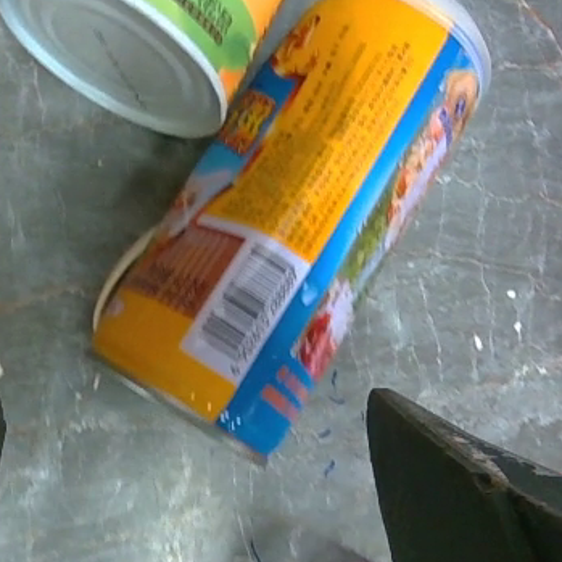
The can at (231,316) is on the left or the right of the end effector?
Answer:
Right.
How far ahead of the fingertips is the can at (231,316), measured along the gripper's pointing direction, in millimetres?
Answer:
About 24 mm.
